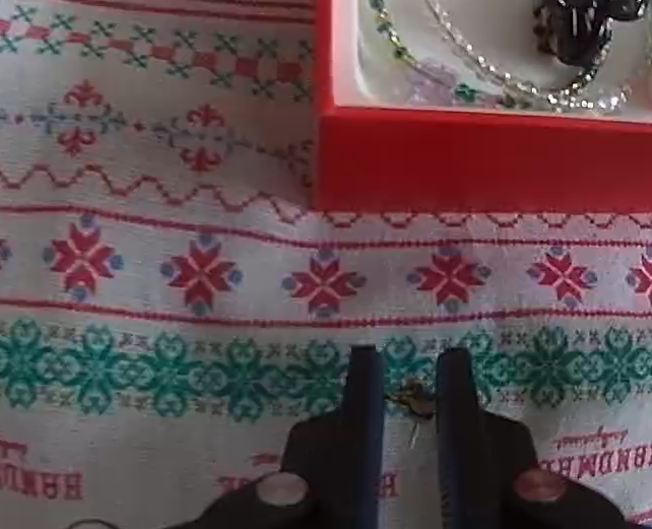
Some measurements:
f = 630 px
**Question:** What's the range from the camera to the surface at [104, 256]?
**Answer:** 13.5 cm

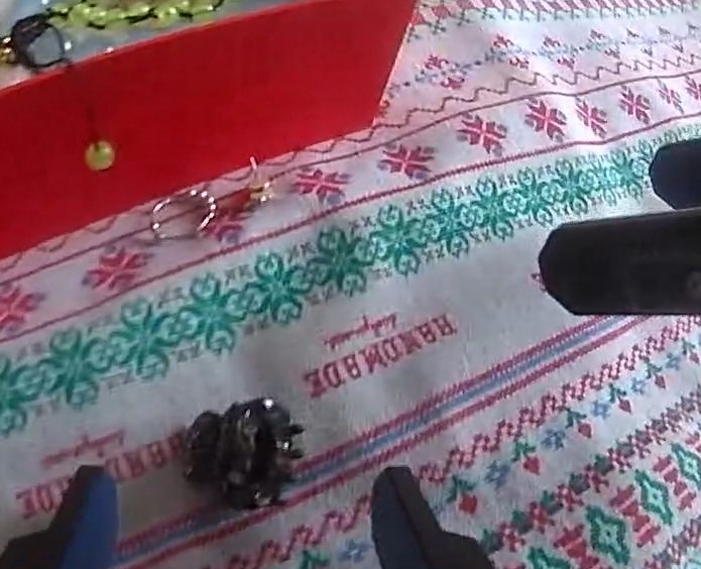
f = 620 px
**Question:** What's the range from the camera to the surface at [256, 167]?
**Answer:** 16.8 cm

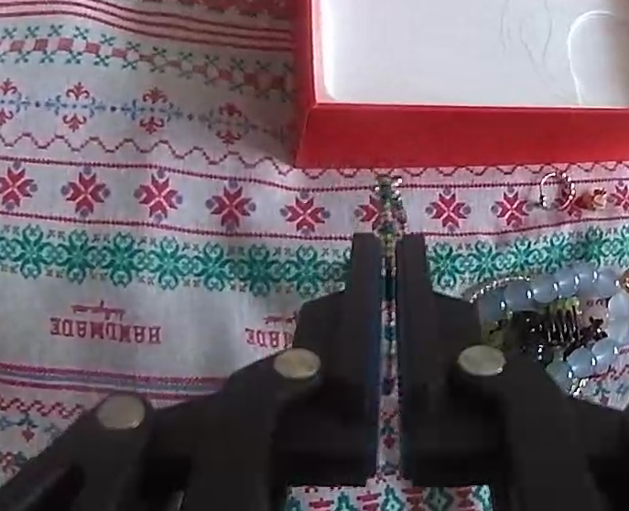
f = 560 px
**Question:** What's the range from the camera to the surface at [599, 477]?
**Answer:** 6.9 cm

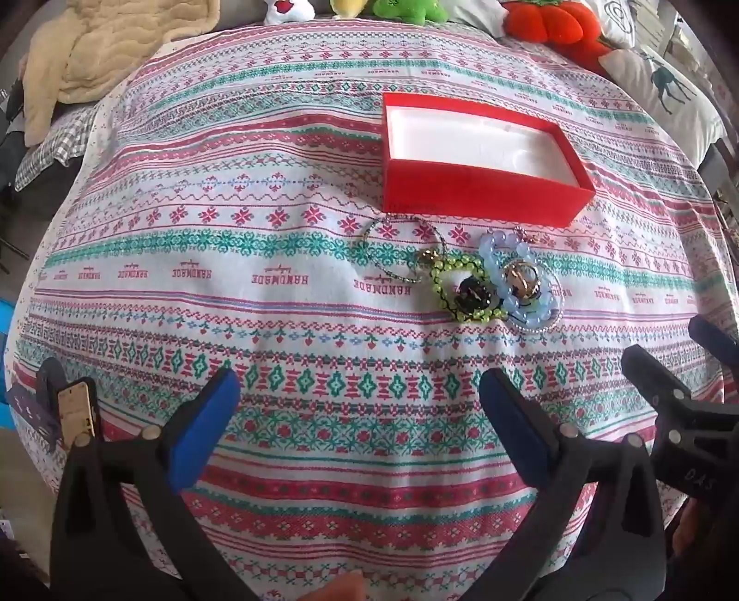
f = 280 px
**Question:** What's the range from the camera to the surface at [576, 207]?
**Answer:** 18.3 cm

